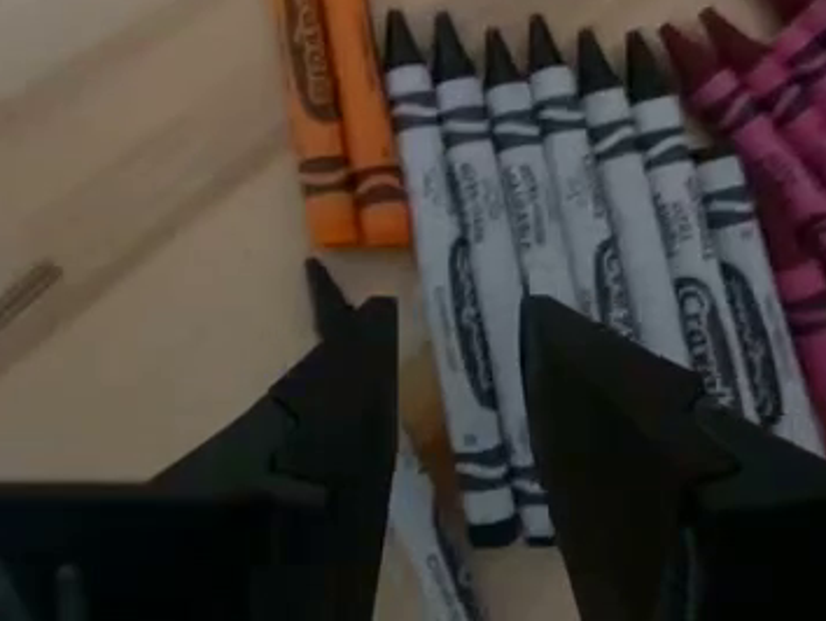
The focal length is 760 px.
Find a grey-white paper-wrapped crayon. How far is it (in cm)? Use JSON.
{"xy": [442, 255], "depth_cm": 12.9}
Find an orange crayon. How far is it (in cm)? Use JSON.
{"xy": [381, 199], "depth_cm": 12.9}
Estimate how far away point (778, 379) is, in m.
0.130
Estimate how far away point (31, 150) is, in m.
0.133
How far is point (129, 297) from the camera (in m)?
0.131
